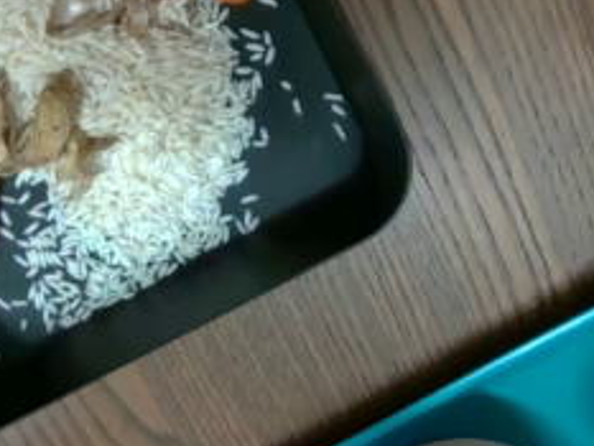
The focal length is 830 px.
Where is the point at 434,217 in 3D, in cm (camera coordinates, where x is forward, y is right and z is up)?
(29.9, 5.0, 0.2)

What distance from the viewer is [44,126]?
26.7cm

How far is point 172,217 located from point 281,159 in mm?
43

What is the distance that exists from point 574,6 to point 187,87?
133 millimetres

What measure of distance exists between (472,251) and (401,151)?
0.056 meters

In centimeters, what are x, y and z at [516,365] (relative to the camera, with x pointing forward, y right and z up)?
(31.4, 8.4, -5.5)

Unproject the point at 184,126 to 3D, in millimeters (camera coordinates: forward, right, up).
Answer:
(279, -37, 32)

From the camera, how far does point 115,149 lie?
0.275 meters

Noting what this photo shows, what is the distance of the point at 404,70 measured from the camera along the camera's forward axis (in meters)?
0.284

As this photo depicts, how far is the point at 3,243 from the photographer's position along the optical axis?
29.3 centimetres

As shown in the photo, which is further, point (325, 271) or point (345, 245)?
point (325, 271)

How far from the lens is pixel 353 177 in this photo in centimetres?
29.2

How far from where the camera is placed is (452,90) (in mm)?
287

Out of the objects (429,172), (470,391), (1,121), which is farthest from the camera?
(470,391)

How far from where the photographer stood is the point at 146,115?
27.4cm

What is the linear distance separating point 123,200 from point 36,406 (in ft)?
0.263

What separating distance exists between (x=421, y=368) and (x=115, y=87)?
15.2cm

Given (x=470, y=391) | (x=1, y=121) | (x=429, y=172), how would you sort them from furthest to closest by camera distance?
(x=470, y=391) → (x=429, y=172) → (x=1, y=121)

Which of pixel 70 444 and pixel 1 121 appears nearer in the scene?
pixel 1 121

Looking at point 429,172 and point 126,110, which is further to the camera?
point 429,172

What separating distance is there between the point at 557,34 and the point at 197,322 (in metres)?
0.158

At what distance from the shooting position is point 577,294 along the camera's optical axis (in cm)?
31.0

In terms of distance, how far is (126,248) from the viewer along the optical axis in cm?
29.6
